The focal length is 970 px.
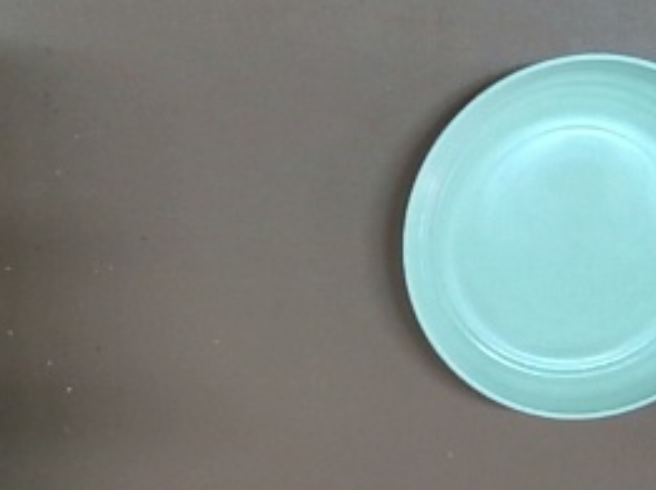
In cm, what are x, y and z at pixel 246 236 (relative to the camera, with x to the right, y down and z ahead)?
(-4.5, -0.4, 53.8)

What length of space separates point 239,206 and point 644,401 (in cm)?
24.9

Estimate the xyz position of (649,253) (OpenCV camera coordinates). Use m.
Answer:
(0.179, 0.005, 0.545)

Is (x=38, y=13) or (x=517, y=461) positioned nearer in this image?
(x=38, y=13)

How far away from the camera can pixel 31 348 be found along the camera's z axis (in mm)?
541

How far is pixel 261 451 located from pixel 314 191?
0.154 metres

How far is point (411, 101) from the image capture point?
0.532 m

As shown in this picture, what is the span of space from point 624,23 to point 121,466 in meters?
0.374

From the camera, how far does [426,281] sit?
0.530m

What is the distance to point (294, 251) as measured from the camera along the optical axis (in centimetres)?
54.1

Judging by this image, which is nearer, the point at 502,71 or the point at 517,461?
the point at 502,71

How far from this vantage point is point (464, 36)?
1.733ft

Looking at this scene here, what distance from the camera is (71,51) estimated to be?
51.7 cm

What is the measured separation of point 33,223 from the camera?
530 mm

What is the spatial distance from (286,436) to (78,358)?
0.416 feet

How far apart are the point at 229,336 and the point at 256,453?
72 mm

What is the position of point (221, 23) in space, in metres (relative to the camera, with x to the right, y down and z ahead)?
(-0.057, -0.117, 0.519)

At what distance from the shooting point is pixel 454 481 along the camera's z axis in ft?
1.865

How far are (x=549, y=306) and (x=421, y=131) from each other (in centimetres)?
12.2

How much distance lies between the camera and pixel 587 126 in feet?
1.742

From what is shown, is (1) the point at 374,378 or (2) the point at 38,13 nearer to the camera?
(2) the point at 38,13
